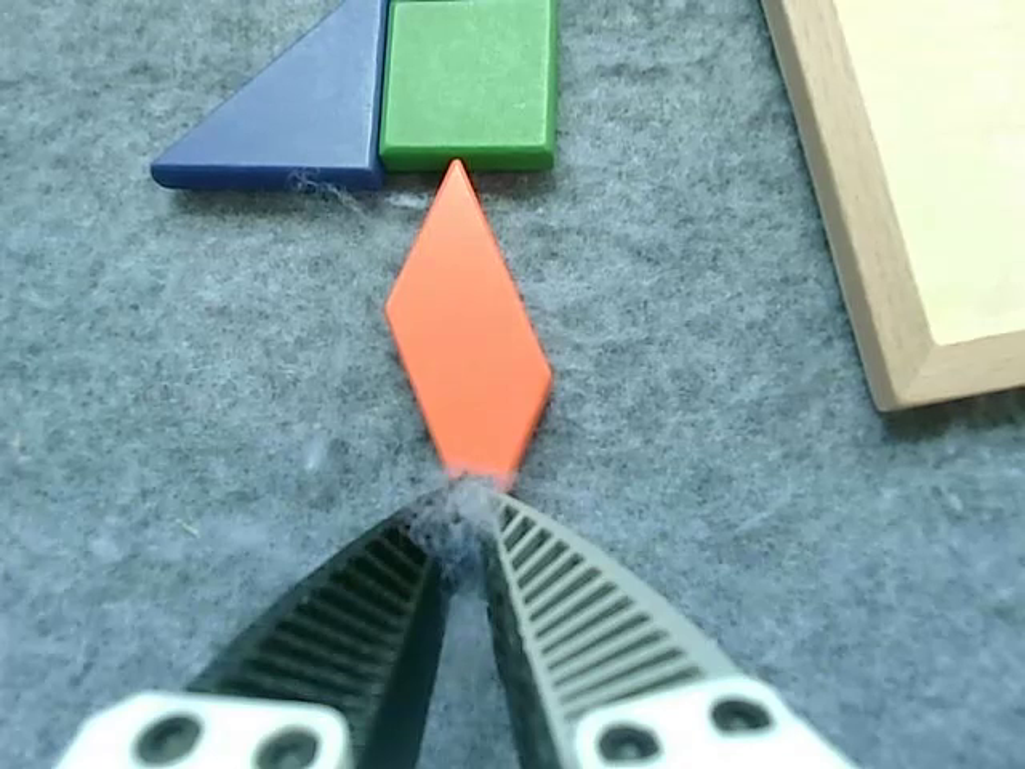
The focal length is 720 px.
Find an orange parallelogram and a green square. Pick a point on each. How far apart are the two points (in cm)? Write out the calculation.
Orange parallelogram: pixel (470, 343), depth ~ 13.3 cm
Green square: pixel (470, 79), depth ~ 14.2 cm
Gap in the image plane ~ 5.2 cm
Depth gap = 14.2 - 13.3 = 0.9 cm
Distance = sqrt(gap in the image plane**2 + depth gap**2) = sqrt(5.2**2 + 0.9**2) = 5.3 cm
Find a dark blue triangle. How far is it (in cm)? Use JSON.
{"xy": [297, 122], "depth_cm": 14.4}
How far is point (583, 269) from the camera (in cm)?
14.4
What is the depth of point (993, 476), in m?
0.133
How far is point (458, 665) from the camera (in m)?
0.131
